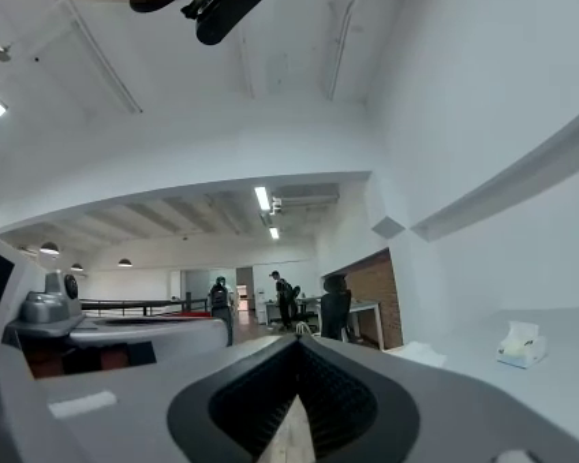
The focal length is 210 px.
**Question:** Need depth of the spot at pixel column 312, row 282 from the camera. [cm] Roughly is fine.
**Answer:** Around 580 centimeters

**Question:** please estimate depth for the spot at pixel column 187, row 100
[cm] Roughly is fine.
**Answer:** Around 224 centimeters

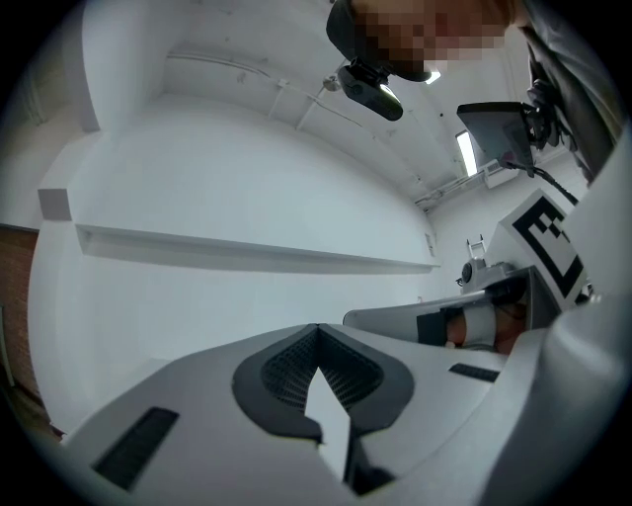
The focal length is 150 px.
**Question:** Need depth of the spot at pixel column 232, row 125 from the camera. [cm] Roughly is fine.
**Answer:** Around 100 centimeters

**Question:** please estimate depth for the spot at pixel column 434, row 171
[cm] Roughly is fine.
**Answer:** Around 220 centimeters

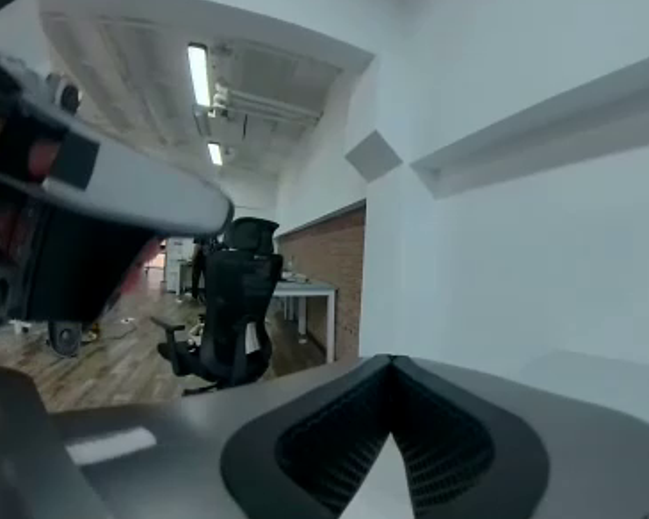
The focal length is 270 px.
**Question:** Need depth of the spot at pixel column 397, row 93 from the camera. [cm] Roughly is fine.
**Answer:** Around 116 centimeters

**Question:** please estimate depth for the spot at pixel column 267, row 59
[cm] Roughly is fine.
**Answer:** Around 267 centimeters

